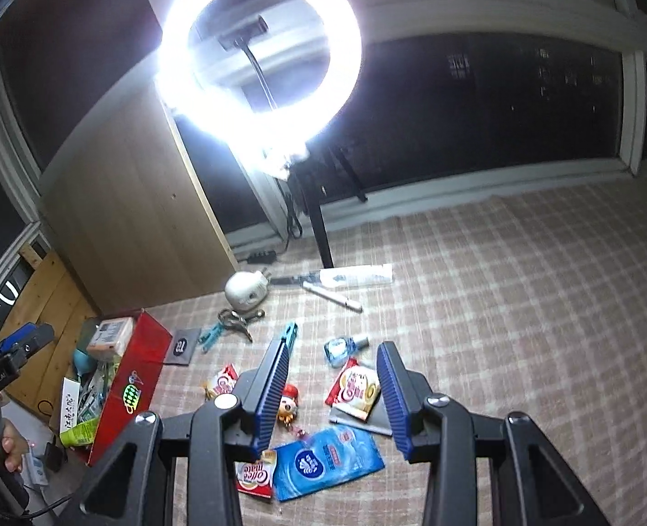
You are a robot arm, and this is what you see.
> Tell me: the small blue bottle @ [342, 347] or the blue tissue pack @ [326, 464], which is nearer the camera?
The nearer one is the blue tissue pack.
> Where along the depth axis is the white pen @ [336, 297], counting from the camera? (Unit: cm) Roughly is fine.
I'd estimate 41 cm.
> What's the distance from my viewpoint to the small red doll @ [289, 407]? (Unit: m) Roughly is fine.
Depth: 0.30 m.
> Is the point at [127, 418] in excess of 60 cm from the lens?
No
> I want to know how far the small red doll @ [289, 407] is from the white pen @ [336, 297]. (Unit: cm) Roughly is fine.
Around 17 cm, point to point.
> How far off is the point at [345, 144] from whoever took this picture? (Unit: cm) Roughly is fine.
Looks like 49 cm.
